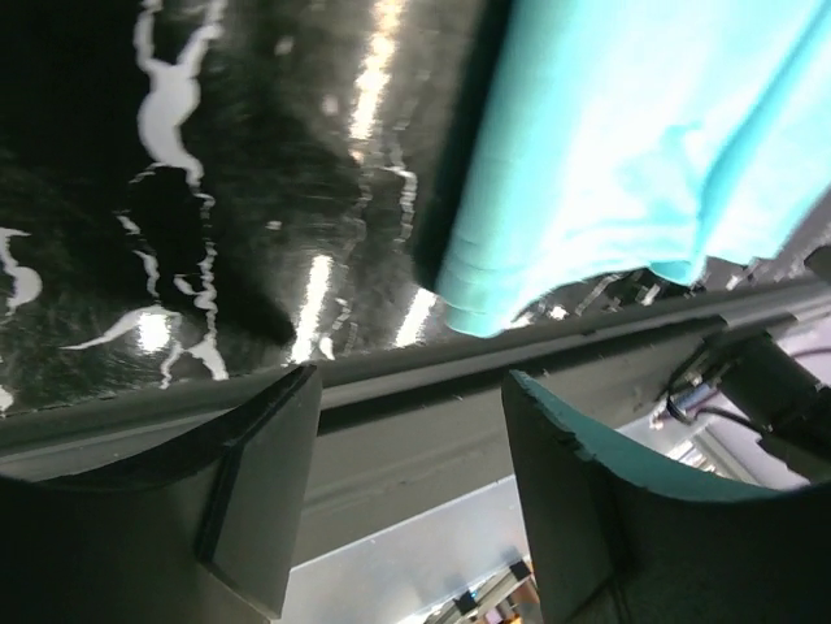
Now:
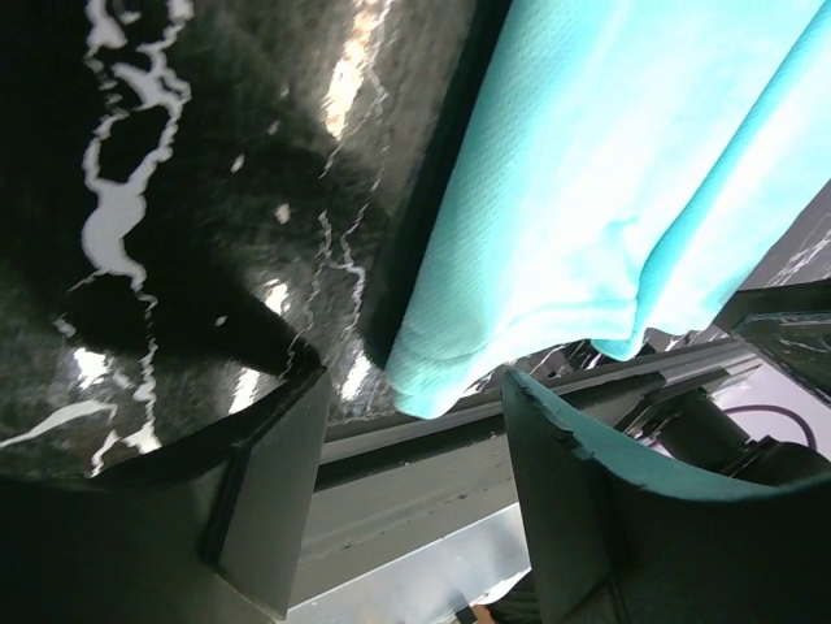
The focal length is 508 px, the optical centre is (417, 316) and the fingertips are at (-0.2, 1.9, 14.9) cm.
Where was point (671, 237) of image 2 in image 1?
[739, 144]
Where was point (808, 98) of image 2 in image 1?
out of view
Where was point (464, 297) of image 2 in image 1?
[515, 200]
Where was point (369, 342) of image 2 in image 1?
[418, 259]
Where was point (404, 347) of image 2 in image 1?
[455, 258]
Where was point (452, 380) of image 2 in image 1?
[505, 295]
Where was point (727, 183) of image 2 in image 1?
[803, 80]
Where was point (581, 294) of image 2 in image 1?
[637, 209]
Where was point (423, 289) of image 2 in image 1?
[471, 195]
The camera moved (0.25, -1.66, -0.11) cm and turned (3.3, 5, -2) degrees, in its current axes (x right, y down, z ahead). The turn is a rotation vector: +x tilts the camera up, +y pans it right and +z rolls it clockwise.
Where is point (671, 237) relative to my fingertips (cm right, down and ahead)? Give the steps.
Same point in image 1: (739, 144)
Lens distortion: small
Without the rotation = (739, 144) rotated by (-3.3, -5, 2) degrees = (680, 193)
Disparity in y = 193 - 237 = -44 px
Pixels from centre = 193 - 316 = -123 px
Depth = (focal length * move down - pixels from centre * move ahead) / disparity = (508 * (-1.66) - (-123) * (-0.11)) / (-44) = (-843.28 - 13.53) / (-44) = -856.81 / (-44) = 19.5 cm
Right of the camera ≈ 9.9 cm
Down from the camera ≈ -3.1 cm
From the fingertips = (right, down, depth) - fingertips = (9.9, -3.1, 19.5) - (-0.2, 1.9, 14.9) = (10.1, -5.0, 4.6) cm
Between the fingers? no
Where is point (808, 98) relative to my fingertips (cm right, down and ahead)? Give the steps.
Same point in image 1: out of view, so can't triangulate
Depth by eye ≈ 17.7 cm
Right of the camera ≈ 13.8 cm
Down from the camera ≈ -7.7 cm
From the fingertips = (right, down, depth) - fingertips = (13.8, -7.7, 17.7) - (-0.2, 1.9, 14.9) = (14.0, -9.6, 2.8) cm
Between the fingers? no
